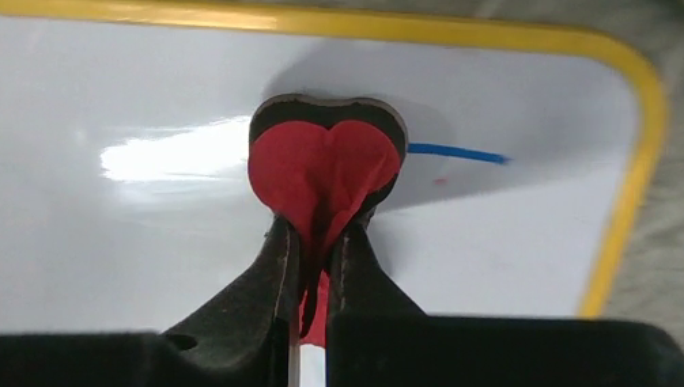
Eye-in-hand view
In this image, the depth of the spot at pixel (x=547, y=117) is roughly 145 millimeters.
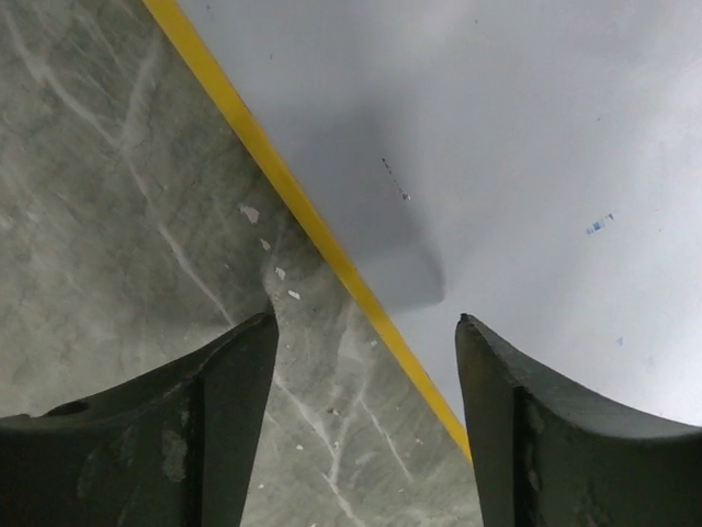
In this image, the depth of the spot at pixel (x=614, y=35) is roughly 134 millimeters.
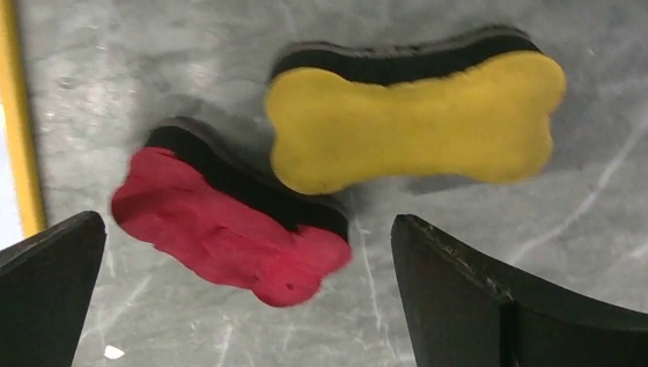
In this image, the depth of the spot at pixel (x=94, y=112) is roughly 145 millimeters.
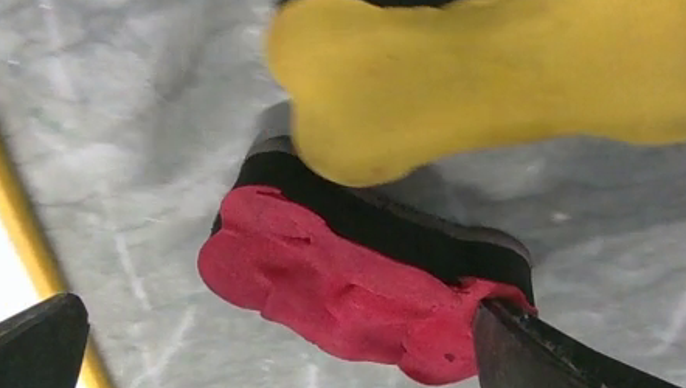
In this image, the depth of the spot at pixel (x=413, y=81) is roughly 111 millimeters.
